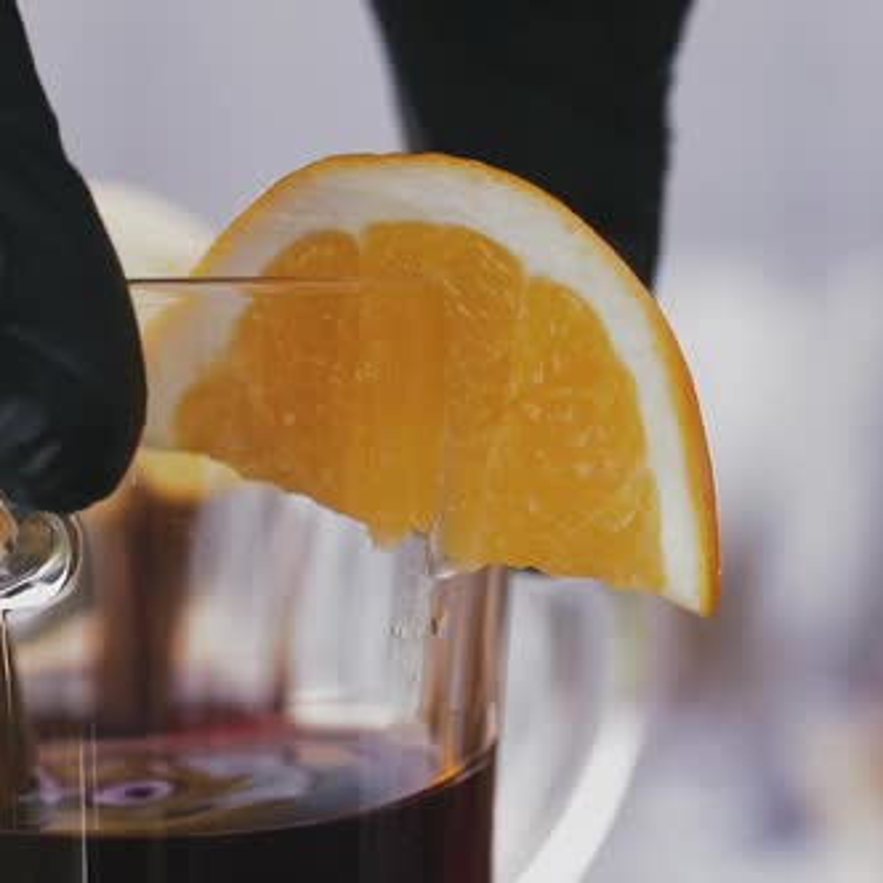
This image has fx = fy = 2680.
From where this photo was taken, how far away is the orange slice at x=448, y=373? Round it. 30 centimetres
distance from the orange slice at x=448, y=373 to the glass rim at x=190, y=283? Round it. 3 centimetres
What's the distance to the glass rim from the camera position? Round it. 28 centimetres
